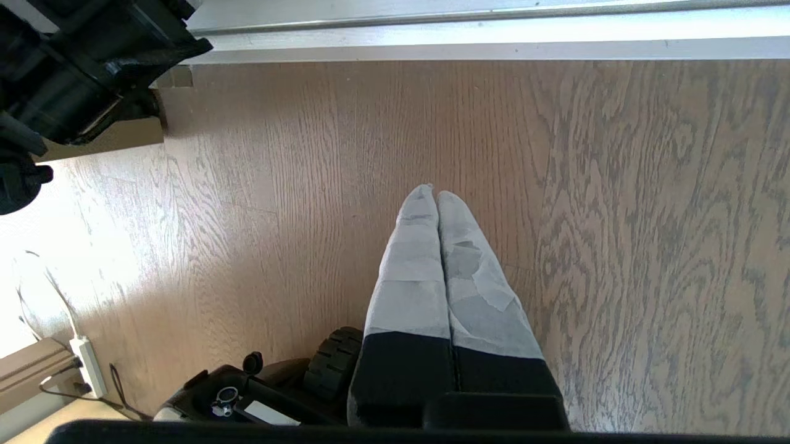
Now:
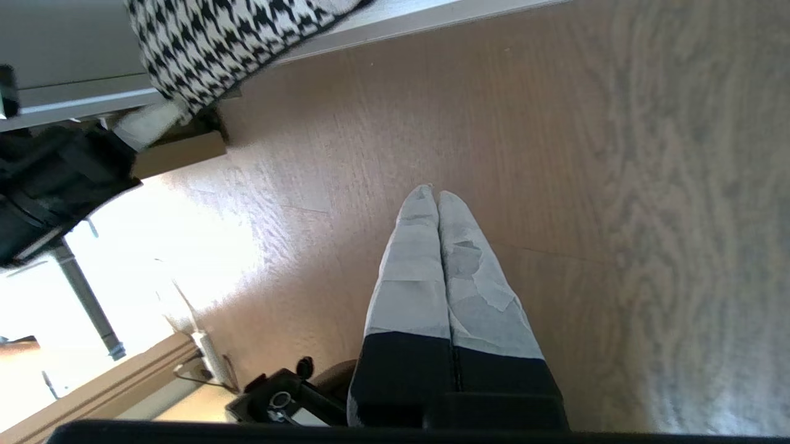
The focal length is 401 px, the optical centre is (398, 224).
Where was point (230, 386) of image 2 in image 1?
[111, 401]
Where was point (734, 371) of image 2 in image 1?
[621, 356]
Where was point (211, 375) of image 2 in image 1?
[88, 388]
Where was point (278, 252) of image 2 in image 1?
[208, 250]
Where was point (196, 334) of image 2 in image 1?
[75, 341]
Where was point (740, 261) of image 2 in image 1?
[633, 271]
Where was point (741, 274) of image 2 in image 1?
[632, 281]
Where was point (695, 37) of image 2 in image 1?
[617, 104]
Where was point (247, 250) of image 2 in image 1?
[168, 246]
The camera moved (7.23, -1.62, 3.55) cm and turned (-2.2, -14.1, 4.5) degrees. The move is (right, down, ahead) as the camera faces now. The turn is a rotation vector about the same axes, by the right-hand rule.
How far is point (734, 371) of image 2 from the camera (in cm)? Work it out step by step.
In image 1: (621, 356)
Lens distortion: small
Without the rotation = (621, 356) rotated by (2.2, 14.1, -4.5) degrees = (782, 338)
Parallax in x = 782 - 734 = 48 px
Pixels from centre = 782 - 398 = 384 px
Depth = (focal length × move right - pixels from centre × move ahead) / parallax = (401 × 7.23 - 384 × 3.55) / 48 = (2899.23 - 1363.2) / 48 = 1536.03 / 48 = 32.0 cm
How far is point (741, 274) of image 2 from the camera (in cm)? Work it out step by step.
In image 1: (632, 281)
Lens distortion: small
Without the rotation = (632, 281) rotated by (2.2, 14.1, -4.5) degrees = (793, 249)
Parallax in x = 793 - 741 = 52 px
Pixels from centre = 793 - 398 = 395 px
Depth = (focal length × move right - pixels from centre × move ahead) / parallax = (401 × 7.23 - 395 × 3.55) / 52 = (2899.23 - 1402.25) / 52 = 1496.98 / 52 = 28.8 cm
